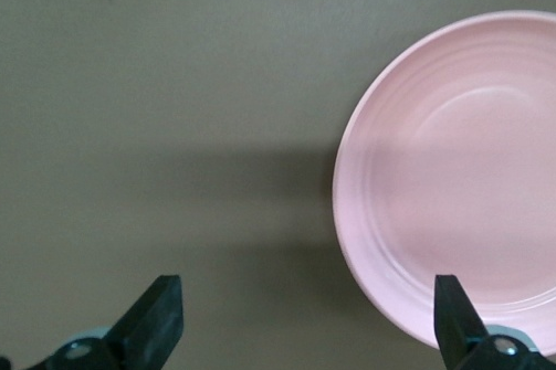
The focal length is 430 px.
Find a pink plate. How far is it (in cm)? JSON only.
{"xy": [511, 156], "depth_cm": 25.6}
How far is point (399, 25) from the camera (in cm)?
25.1
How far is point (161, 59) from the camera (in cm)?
25.2
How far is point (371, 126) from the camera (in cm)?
24.7
